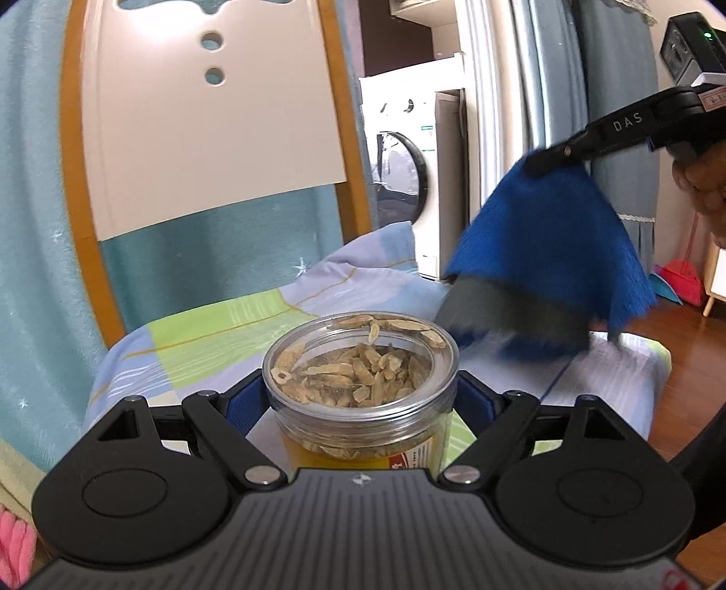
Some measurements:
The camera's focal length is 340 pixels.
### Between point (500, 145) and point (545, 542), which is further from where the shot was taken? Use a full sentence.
Out of point (545, 542) and point (500, 145), the one further from the camera is point (500, 145).

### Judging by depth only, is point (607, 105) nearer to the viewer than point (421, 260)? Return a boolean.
True

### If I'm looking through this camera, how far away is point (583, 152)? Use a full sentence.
In camera coordinates, point (583, 152) has a depth of 175 mm.

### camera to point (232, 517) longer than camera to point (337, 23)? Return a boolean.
False

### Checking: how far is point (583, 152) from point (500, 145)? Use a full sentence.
As the crow flies, point (583, 152) to point (500, 145) is 1191 mm.

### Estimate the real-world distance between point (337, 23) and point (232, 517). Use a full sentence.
Between point (337, 23) and point (232, 517), the distance is 547 mm.

